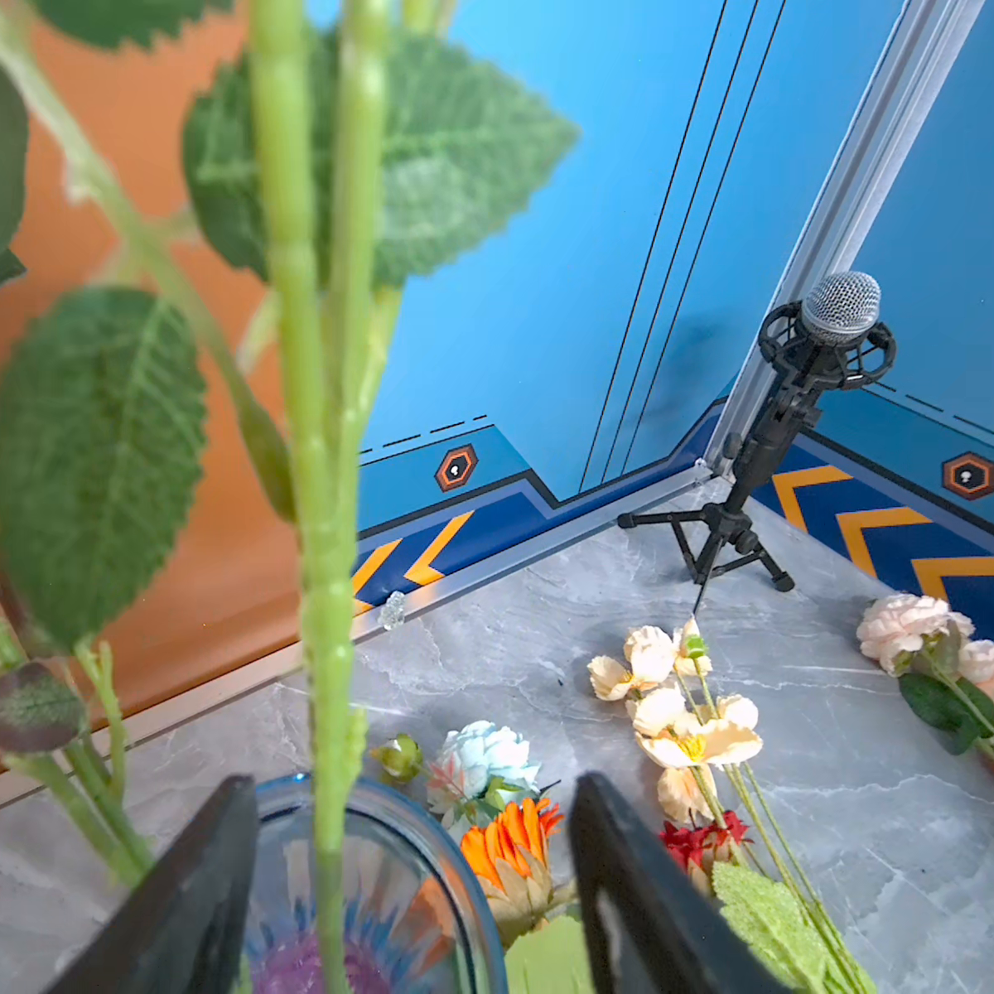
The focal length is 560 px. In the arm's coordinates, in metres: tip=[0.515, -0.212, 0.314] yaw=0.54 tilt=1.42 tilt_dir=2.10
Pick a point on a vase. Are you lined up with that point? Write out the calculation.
Vase: pixel (421, 926)
Spot straight below the gripper: below the picture
Offset right in the picture ≈ 0.009 m
Offset up in the picture ≈ 0.013 m
Picture right, in the arm's axes = (cos(yaw), sin(yaw)) = (cos(0.54), sin(0.54)) = (0.858, 0.514)
Picture up, in the arm's axes = (-sin(yaw), cos(yaw)) = (-0.514, 0.858)
Move = offset right · picture right + offset up · picture up = 0.009 · (0.858, 0.514) + 0.013 · (-0.514, 0.858) = (0.001, 0.016) m
New position = tip + move = (0.515, -0.212) + (0.001, 0.016) = (0.516, -0.196) m
Distance to move = √(0.001² + 0.016²) = 0.016 m
Lined up (within 0.02 m)? 0.016 < 0.02, so yes
